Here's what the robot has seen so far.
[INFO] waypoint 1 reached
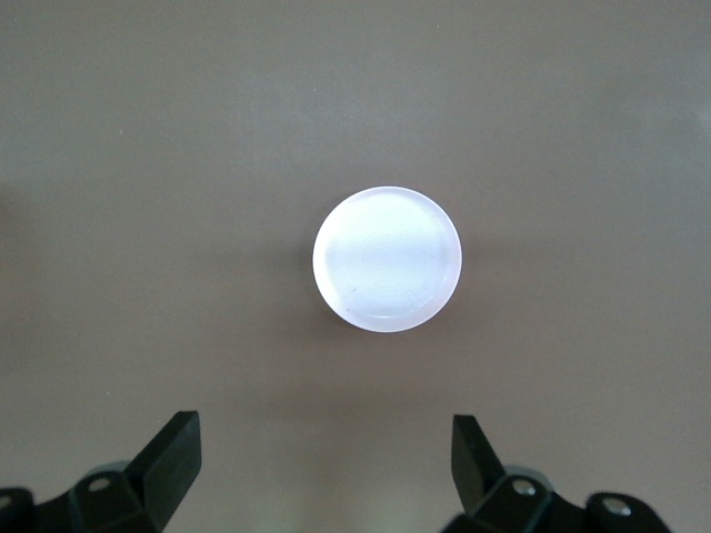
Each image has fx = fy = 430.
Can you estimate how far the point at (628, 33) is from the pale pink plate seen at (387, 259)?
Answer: 38.7 cm
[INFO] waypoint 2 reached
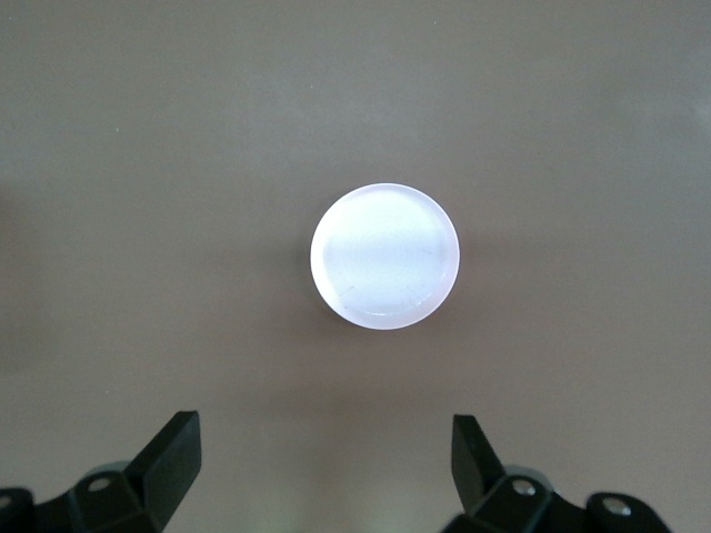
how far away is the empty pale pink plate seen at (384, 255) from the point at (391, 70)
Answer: 22.1 cm
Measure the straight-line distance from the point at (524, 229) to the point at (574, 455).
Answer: 34.1 cm
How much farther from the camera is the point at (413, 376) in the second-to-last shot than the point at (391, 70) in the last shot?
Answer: 8.1 cm
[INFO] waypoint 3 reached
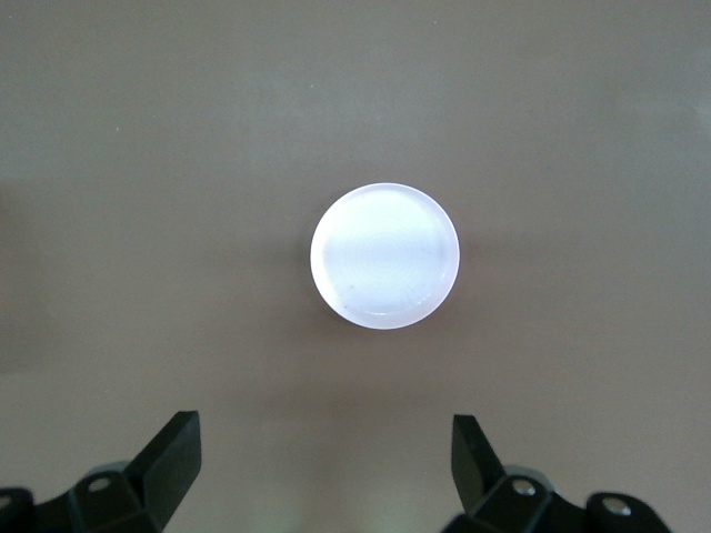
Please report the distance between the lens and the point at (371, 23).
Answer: 49.3 cm
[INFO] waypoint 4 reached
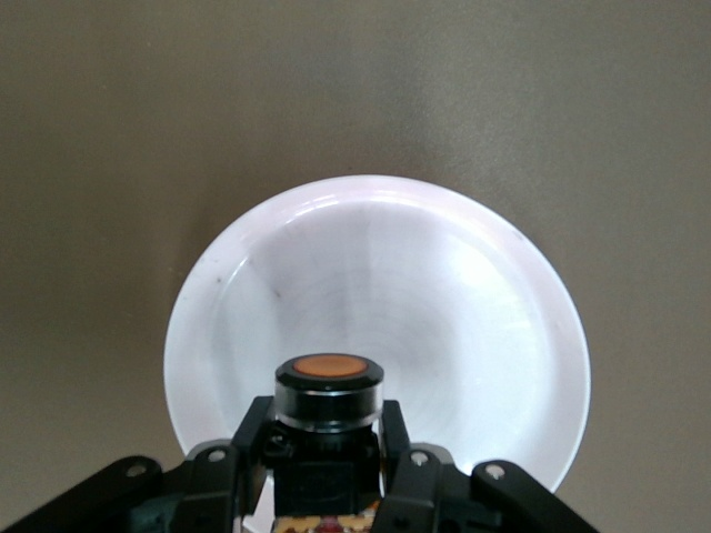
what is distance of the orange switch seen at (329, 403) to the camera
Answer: 13.1 cm
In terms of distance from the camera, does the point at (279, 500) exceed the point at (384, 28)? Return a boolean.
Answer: false
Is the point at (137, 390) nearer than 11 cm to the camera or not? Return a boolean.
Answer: false
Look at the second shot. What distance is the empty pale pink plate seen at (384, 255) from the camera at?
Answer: 54.5 cm
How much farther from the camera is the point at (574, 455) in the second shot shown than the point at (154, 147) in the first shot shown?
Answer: 9.1 cm
